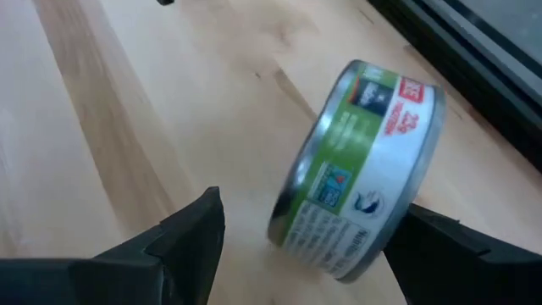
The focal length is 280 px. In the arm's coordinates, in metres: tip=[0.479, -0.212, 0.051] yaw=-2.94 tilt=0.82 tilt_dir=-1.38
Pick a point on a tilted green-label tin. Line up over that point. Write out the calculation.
Tilted green-label tin: pixel (360, 169)
Where the gripper would land: (301, 201)
Error right in the image ~ 0.013 m
Error up in the image ~ -0.001 m
Image right, in the arm's axes = (cos(yaw), sin(yaw)) = (cos(-2.94), sin(-2.94)) = (-0.980, -0.200)
Image up, in the arm's axes = (-sin(yaw), cos(yaw)) = (0.200, -0.980)
Move = error right * image right + error up * image up = 0.013 * (-0.980, -0.200) + (-0.001) * (0.200, -0.980) = (-0.013, -0.002) m
New position = tip + move = (0.479, -0.212) + (-0.013, -0.002) = (0.466, -0.214) m
Distance to move = sqrt((-0.013)**2 + (-0.002)**2) = 0.013 m
Lined up to begin with (within 0.02 m)? 0.013 < 0.02, so yes
